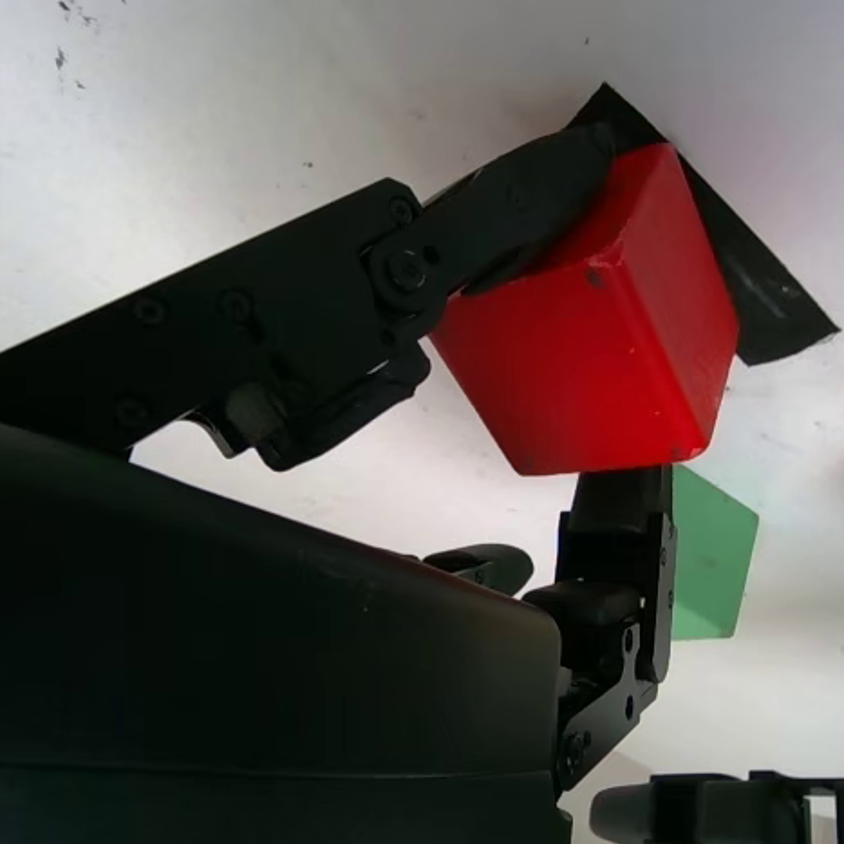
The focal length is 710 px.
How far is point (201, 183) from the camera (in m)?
0.219
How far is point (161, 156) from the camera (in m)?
0.215
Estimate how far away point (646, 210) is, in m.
0.118
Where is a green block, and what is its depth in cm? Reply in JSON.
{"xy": [716, 525], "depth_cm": 26.1}
